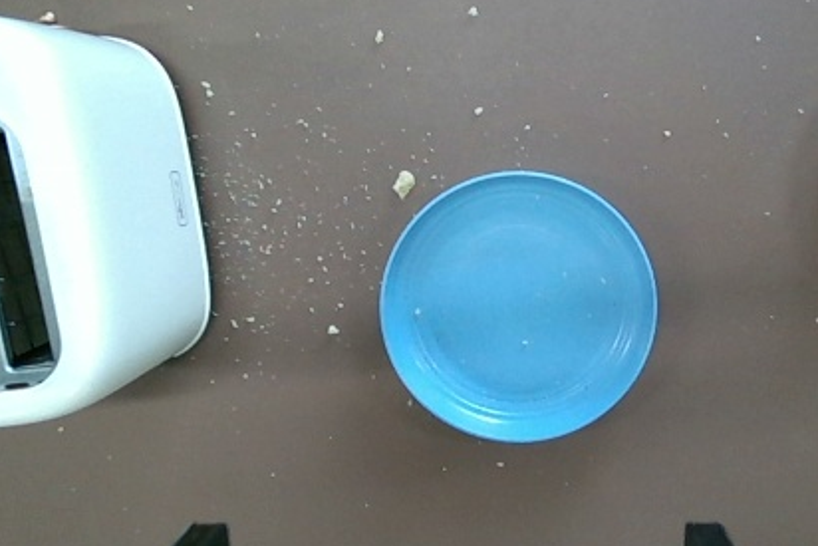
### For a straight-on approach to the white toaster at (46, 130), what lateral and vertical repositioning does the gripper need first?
left 0.231 meters / up 0.103 meters

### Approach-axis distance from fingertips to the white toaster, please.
0.242 meters

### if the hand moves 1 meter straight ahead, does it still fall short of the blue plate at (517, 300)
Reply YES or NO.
NO

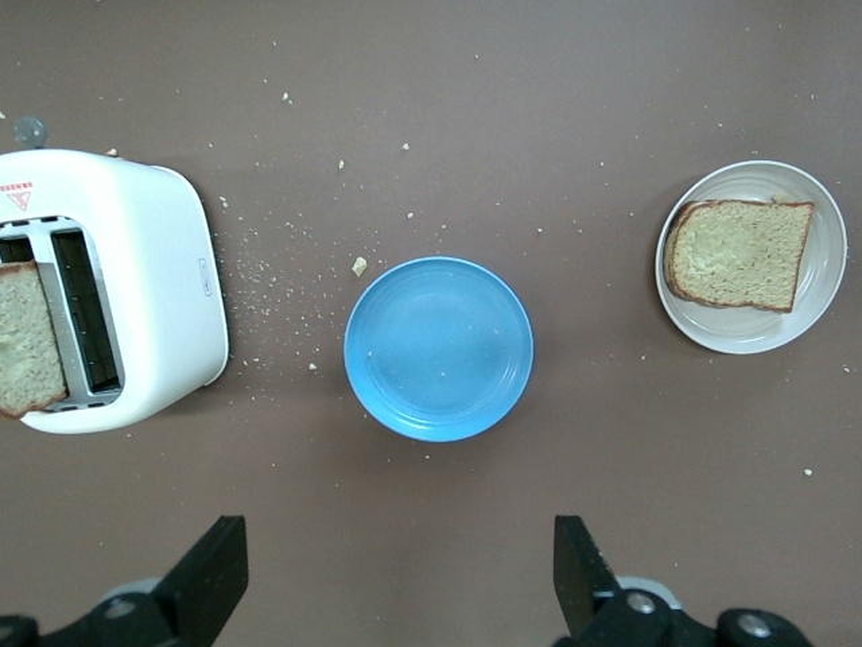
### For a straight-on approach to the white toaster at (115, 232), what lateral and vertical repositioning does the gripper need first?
left 0.233 meters / up 0.115 meters

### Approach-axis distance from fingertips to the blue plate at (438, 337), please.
0.403 meters

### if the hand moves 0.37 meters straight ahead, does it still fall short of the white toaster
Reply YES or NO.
NO

